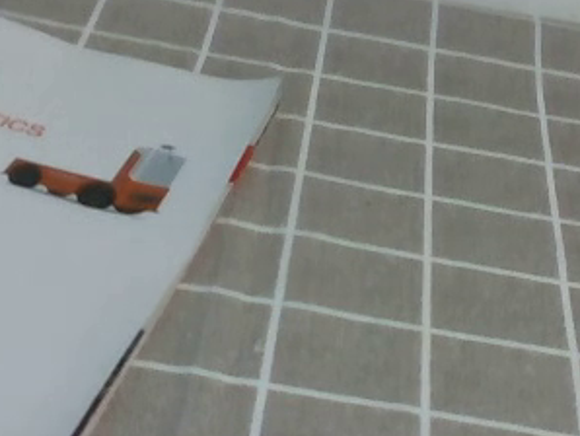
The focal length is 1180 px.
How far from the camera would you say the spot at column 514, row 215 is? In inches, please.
about 17.0 in
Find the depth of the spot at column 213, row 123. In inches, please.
about 17.4 in
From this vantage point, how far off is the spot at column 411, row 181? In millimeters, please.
about 439 mm
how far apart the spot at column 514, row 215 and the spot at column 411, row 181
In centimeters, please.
about 4.0 cm
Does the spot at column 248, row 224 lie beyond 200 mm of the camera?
yes
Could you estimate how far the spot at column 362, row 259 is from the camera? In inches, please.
about 15.5 in
